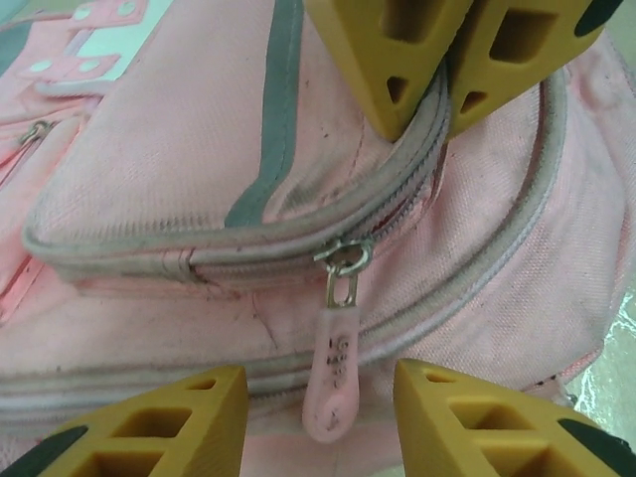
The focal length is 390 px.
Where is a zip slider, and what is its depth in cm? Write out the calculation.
Location: (332, 397)
Opposite edges: (328, 442), (344, 244)
Size in the image = √((344 - 328)² + (442 - 244)²) = 199 px
True size ≈ 4.4 cm
Distance from the camera = focal length · true size / size in the image = 390 · 4.4 / 199 = 8.6 cm
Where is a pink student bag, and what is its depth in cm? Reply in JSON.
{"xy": [296, 218], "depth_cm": 8.7}
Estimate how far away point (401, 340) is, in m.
0.090
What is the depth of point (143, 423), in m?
0.072
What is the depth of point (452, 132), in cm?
8.9
